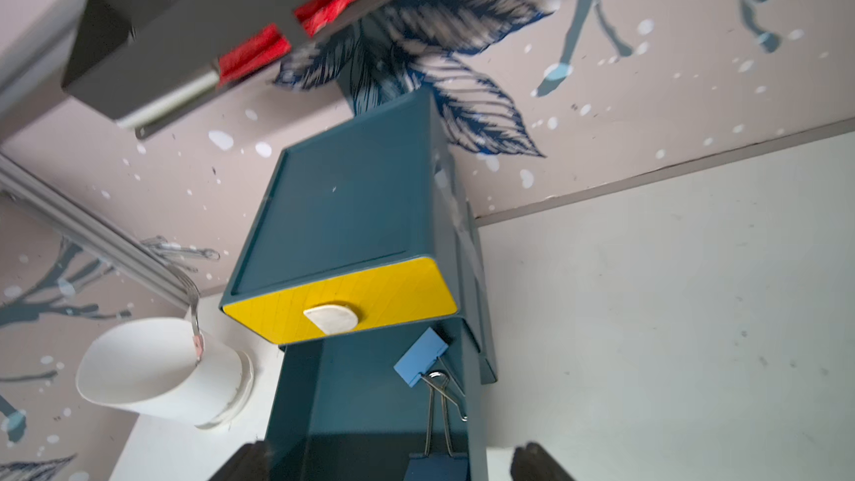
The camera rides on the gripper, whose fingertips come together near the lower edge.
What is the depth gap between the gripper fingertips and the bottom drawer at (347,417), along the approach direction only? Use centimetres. 17.5 cm
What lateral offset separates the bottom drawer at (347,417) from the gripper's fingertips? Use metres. 0.041 m to the left
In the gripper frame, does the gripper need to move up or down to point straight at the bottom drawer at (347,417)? down
